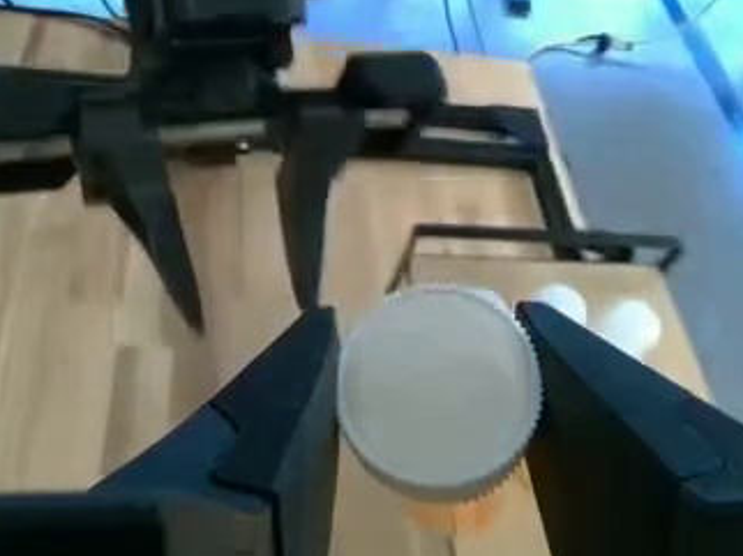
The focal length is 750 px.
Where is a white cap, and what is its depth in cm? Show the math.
Pixel: (441, 377)
Edges: (439, 287), (439, 499)
Span in the image = 499 - 287 = 212 px
Actual span ~ 2.6 cm
Depth = focal length * actual span / span in the image = 750 * 2.6 / 212 = 9.2 cm
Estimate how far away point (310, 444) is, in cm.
7.3
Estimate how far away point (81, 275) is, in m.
0.621
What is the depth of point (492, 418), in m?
0.090
